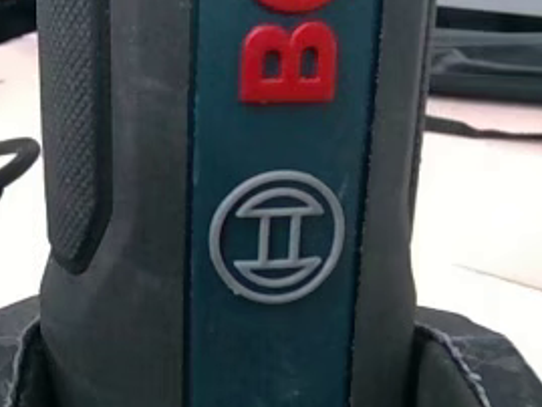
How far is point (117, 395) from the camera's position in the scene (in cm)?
7.0

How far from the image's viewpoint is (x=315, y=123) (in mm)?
66

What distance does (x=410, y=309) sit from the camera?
7.8 centimetres

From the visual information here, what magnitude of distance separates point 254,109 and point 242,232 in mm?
10

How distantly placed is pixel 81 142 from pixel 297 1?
0.069ft

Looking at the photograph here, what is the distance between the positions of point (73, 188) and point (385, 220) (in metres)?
0.03

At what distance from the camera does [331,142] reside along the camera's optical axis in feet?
0.22

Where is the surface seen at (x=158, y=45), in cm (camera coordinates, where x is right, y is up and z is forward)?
(-0.9, 1.3, 6.3)

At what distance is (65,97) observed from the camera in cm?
6.7

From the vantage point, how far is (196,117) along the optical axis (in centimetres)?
6.4

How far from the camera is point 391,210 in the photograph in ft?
0.23

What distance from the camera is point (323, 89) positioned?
2.58 inches

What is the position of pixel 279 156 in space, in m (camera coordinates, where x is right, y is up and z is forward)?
(0.000, 0.004, 0.066)

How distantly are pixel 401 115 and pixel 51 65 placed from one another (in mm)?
30

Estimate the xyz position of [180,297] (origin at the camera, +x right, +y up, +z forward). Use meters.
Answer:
(-0.008, -0.008, 0.066)

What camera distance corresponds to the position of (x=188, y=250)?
0.215 feet
